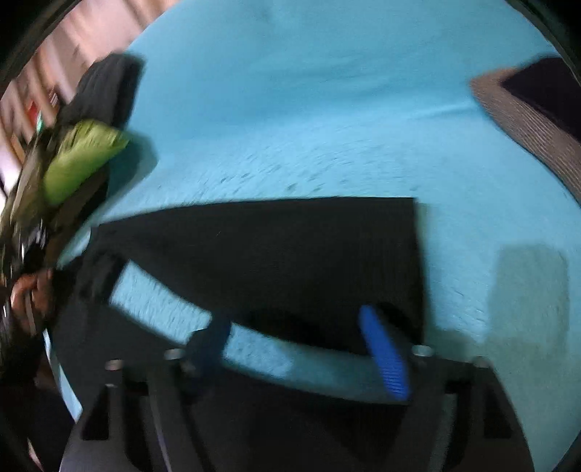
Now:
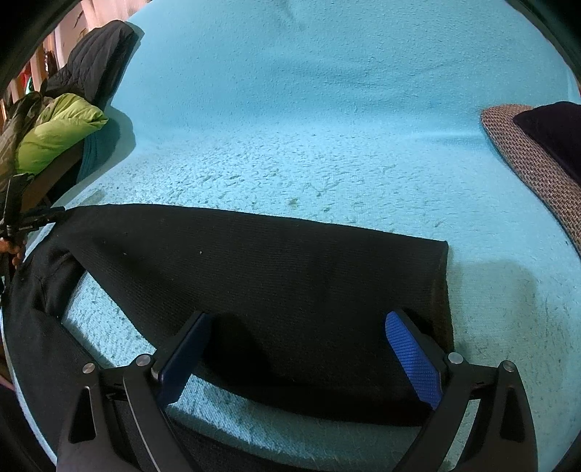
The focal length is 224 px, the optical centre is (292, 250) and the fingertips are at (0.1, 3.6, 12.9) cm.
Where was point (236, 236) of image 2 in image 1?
[246, 220]
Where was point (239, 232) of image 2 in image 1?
[247, 217]
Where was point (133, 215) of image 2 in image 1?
[164, 218]
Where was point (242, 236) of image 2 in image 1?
[250, 220]
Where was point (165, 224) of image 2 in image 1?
[191, 221]
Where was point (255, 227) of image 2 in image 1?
[259, 210]
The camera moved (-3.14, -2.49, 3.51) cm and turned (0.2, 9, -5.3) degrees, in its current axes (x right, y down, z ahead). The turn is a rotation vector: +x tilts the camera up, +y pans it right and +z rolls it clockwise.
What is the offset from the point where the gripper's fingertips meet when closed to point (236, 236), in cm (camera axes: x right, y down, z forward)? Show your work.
Same point in image 1: (246, 220)
Lens distortion: small
Without the rotation = (246, 220) rotated by (-0.2, -9, 5.3) degrees = (211, 213)
Shift in x = 211 - 236 = -25 px
Pixels from centre = 211 - 292 = -81 px
Depth = (focal length × move right - pixels from centre × move ahead) / shift = (224 × (-3.14) - (-81) × 3.51) / (-25) = (-703.36 - (-284.31)) / (-25) = -419.05 / (-25) = 16.8 cm
Right of the camera = (x - centre x) × depth / focal length = (236 - 292) × 16.8 / 224 = -4.2 cm
Down from the camera = (y - centre y) × depth / focal length = (236 - 250) × 16.8 / 224 = -1.1 cm
From the fingertips = (right, down, depth) - fingertips = (-4.2, -1.1, 16.8) - (0.1, 3.6, 12.9) = (-4.3, -4.7, 3.9) cm
Between the fingers? no
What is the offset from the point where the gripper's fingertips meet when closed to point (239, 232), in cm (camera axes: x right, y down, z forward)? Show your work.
Same point in image 1: (247, 217)
Lens distortion: small
Without the rotation = (247, 217) rotated by (-0.2, -9, 5.3) degrees = (212, 210)
Shift in x = 212 - 239 = -27 px
Pixels from centre = 212 - 292 = -80 px
Depth = (focal length × move right - pixels from centre × move ahead) / shift = (224 × (-3.14) - (-80) × 3.51) / (-27) = (-703.36 - (-280.8)) / (-27) = -422.56 / (-27) = 15.7 cm
Right of the camera = (x - centre x) × depth / focal length = (239 - 292) × 15.7 / 224 = -3.7 cm
Down from the camera = (y - centre y) × depth / focal length = (232 - 250) × 15.7 / 224 = -1.3 cm
From the fingertips = (right, down, depth) - fingertips = (-3.7, -1.3, 15.7) - (0.1, 3.6, 12.9) = (-3.8, -4.9, 2.8) cm
Between the fingers? no
